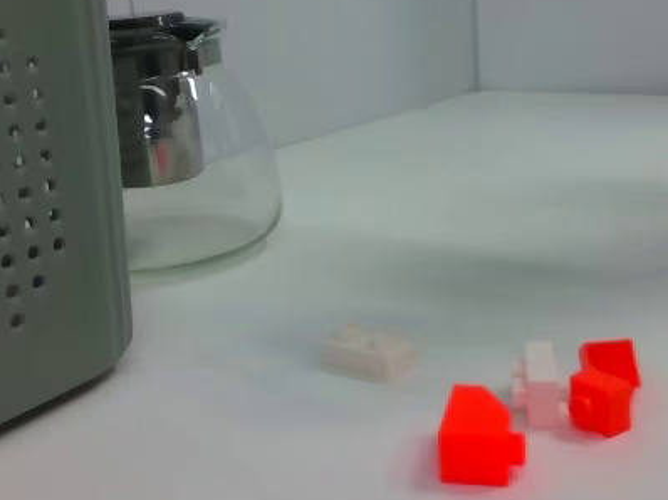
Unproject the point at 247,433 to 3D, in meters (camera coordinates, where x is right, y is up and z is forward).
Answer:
(-0.028, -0.060, 0.338)

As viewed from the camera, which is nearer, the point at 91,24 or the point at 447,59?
the point at 91,24

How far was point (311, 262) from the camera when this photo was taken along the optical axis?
504 mm

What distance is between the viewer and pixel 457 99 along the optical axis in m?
0.935

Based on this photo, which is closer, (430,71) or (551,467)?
(551,467)

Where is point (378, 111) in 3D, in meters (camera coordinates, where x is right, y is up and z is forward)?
(0.038, 0.119, 0.868)

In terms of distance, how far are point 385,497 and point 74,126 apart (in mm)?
160

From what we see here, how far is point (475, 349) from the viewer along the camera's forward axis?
0.387 m

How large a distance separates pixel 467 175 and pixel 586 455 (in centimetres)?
35.7

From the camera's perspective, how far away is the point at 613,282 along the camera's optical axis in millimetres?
443

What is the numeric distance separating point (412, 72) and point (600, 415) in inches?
24.21

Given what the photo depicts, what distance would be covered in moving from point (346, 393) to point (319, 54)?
491 mm

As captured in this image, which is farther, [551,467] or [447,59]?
[447,59]

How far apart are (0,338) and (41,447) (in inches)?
1.52

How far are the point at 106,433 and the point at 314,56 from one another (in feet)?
1.666

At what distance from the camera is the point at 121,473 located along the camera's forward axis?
318 millimetres

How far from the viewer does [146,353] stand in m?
0.408

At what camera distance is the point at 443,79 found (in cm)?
93.2

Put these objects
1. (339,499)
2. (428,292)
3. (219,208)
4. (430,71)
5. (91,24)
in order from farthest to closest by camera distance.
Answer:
(430,71) > (219,208) > (428,292) > (91,24) > (339,499)

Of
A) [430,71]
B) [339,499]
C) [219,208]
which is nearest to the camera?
[339,499]

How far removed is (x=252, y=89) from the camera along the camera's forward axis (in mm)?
757

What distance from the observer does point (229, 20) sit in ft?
2.393

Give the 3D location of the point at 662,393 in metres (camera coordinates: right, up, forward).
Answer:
(0.107, -0.047, 0.342)
